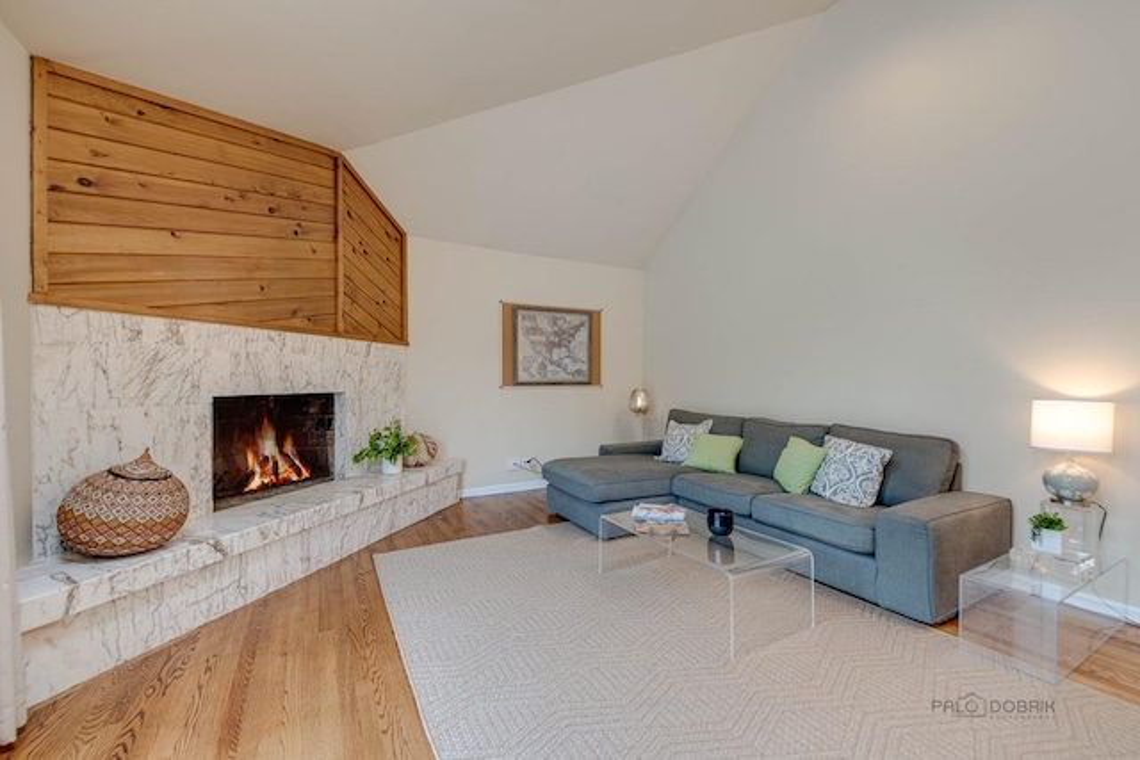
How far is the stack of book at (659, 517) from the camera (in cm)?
287.7
